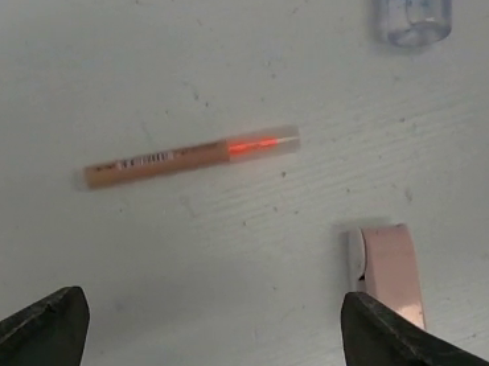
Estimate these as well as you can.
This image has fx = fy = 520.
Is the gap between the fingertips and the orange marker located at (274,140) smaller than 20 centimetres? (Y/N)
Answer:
Y
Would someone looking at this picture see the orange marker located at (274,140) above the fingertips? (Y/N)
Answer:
Y
